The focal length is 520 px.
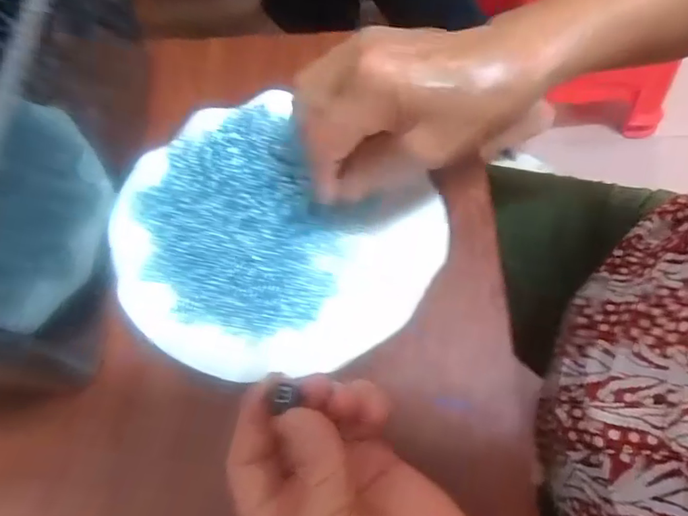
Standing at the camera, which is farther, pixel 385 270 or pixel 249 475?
pixel 385 270

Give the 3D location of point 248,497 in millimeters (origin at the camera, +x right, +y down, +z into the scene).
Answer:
(-39, 98, 212)

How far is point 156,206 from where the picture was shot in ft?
0.99

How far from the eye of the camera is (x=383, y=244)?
0.996 feet

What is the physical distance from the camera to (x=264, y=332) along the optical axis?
280mm

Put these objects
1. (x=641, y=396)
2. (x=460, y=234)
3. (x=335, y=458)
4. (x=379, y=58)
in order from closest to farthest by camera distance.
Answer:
(x=335, y=458) → (x=379, y=58) → (x=641, y=396) → (x=460, y=234)

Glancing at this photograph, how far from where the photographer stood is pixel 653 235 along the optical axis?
352 millimetres

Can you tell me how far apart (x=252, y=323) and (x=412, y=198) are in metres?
0.11

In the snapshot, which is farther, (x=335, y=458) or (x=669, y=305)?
(x=669, y=305)

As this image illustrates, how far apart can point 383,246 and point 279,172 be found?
7.6 centimetres

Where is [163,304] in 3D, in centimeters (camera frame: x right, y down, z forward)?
(-9.9, 2.6, 28.6)

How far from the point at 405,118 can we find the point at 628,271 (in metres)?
0.20

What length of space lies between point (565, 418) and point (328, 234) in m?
0.17

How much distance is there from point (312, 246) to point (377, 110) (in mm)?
107

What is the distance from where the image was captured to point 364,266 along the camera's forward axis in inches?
11.84

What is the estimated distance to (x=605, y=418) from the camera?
0.27 meters

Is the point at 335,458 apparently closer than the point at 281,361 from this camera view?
Yes

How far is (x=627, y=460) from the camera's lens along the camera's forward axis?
0.847 ft

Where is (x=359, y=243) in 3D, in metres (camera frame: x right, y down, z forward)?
(0.009, -0.009, 0.307)

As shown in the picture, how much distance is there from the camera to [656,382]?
0.26 metres

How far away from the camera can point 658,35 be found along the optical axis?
25.4cm

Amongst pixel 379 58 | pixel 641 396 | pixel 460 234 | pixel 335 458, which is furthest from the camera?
pixel 460 234
